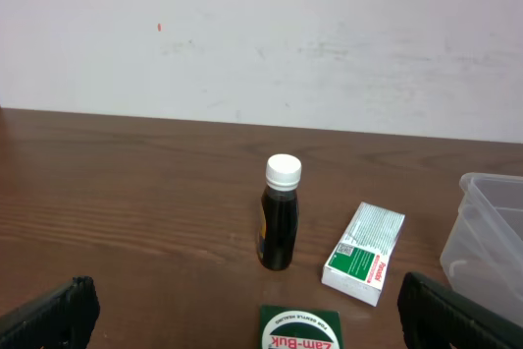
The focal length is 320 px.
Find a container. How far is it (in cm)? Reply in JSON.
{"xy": [496, 256], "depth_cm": 25.8}
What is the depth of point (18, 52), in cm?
58.7
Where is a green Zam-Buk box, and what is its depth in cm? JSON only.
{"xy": [298, 330], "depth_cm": 23.6}
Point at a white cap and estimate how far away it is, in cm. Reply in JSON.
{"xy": [283, 163], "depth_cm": 26.9}
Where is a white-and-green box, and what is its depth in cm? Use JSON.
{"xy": [354, 268], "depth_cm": 28.4}
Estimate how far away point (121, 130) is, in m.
0.58
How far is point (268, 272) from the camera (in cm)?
31.3
